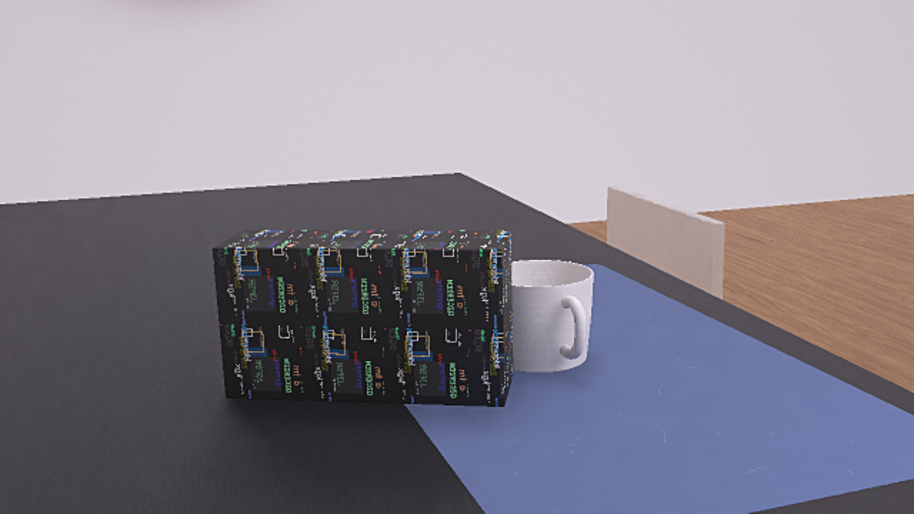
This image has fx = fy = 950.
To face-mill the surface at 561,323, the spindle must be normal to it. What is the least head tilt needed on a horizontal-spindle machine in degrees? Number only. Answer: 4
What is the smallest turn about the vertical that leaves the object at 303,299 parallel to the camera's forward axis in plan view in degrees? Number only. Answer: 81
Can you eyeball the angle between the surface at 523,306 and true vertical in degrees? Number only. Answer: 3
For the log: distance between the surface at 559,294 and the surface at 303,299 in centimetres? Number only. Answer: 21.6
